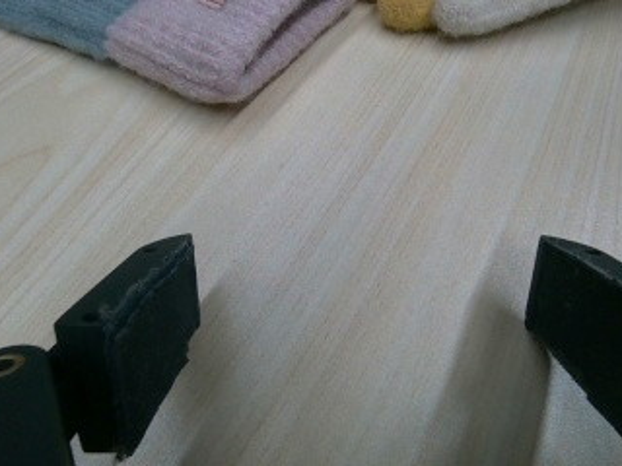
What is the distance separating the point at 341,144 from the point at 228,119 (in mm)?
37

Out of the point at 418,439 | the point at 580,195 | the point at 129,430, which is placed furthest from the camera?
the point at 580,195

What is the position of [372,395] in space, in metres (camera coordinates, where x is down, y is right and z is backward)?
(0.037, 0.014, -0.095)

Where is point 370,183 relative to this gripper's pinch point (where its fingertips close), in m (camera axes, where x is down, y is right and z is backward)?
(-0.022, 0.003, -0.009)

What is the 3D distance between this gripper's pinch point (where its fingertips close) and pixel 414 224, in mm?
18

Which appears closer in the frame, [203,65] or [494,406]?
[494,406]

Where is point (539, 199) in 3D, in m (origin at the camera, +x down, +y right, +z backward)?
(-0.010, 0.066, -0.118)

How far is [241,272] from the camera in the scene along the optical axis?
0.110m

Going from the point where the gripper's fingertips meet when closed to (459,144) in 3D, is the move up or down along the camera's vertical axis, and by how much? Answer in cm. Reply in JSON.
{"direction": "up", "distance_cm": 3.5}

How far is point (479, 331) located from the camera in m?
0.101

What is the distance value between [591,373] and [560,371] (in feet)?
0.087

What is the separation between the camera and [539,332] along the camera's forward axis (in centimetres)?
9.4

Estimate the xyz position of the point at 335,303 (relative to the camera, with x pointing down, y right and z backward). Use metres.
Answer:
(0.018, 0.006, -0.105)

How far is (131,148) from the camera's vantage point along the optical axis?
0.425 feet

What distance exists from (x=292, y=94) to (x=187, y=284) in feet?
0.265

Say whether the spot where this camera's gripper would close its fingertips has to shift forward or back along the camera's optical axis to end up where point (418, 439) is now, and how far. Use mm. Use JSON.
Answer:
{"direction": "back", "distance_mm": 23}

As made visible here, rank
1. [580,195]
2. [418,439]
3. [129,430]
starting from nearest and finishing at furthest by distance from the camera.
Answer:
[129,430] < [418,439] < [580,195]

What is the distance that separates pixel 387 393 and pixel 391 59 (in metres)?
0.110

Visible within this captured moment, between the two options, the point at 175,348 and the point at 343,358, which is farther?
the point at 343,358

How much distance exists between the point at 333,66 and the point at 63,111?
89 mm

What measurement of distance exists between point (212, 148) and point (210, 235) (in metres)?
0.030

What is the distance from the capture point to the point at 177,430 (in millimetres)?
93

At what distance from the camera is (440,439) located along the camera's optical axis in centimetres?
9.0

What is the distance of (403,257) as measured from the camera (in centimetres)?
11.1

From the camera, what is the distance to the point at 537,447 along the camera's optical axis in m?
0.089

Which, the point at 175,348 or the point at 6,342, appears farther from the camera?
the point at 6,342

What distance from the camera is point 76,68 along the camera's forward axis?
0.146m
